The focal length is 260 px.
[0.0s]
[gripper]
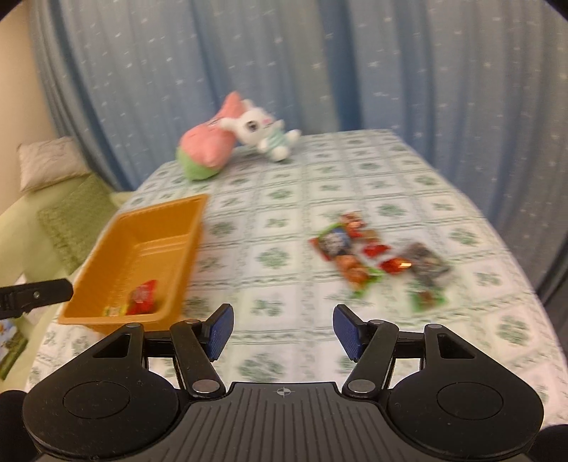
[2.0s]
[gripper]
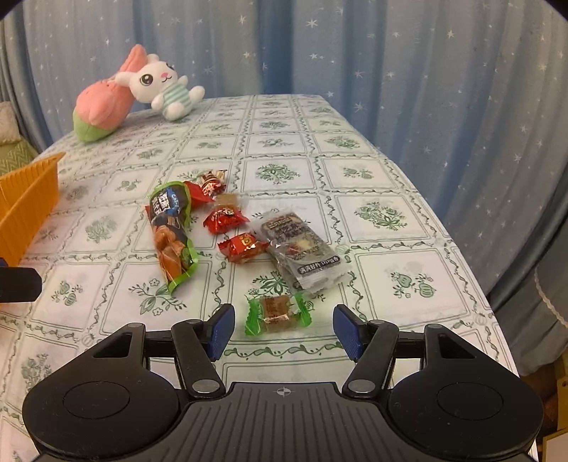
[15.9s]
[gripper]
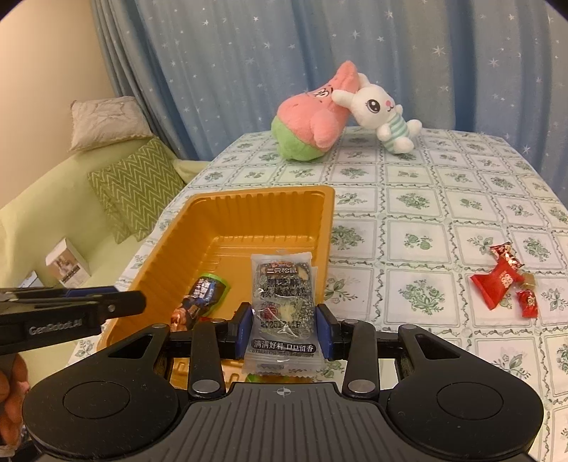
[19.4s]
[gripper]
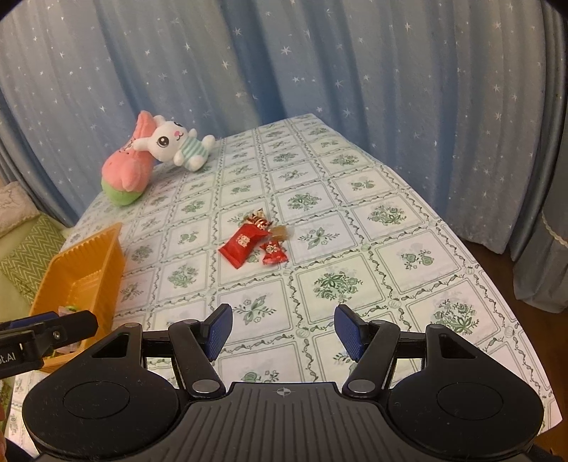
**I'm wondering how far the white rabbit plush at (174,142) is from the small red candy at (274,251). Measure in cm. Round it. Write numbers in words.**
Forty-two centimetres.

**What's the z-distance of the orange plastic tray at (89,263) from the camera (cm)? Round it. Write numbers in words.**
Forty-two centimetres.

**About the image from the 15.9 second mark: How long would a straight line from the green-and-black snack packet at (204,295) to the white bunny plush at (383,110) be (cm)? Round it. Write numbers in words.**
Forty-six centimetres.

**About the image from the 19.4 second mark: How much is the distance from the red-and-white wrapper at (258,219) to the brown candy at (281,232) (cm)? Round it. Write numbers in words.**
Four centimetres.

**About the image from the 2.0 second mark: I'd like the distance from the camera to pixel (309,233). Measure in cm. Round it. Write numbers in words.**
Twenty-one centimetres.

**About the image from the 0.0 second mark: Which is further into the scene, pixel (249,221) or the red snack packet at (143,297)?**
Pixel (249,221).

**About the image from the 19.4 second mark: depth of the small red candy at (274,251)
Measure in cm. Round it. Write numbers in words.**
Thirty-four centimetres.

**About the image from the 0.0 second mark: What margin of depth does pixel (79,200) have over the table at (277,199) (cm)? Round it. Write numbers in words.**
Fifty-two centimetres.

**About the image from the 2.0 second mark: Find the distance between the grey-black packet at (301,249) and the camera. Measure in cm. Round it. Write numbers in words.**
Nineteen centimetres.

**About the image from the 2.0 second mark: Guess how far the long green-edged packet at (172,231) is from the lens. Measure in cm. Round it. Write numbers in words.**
Twenty centimetres.

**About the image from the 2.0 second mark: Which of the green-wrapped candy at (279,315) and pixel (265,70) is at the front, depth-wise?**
The green-wrapped candy at (279,315).

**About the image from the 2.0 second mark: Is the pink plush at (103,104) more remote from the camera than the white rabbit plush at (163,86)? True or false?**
False.

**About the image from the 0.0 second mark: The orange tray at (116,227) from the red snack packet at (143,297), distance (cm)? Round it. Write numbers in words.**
Twenty-one centimetres.

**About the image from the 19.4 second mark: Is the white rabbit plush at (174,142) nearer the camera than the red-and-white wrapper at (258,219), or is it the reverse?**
The red-and-white wrapper.

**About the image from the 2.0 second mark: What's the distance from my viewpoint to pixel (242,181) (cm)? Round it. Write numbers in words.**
Thirty centimetres.

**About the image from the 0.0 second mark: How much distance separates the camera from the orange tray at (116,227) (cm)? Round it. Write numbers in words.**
Forty-five centimetres.

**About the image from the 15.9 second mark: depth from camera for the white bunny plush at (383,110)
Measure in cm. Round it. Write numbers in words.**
Forty-four centimetres.

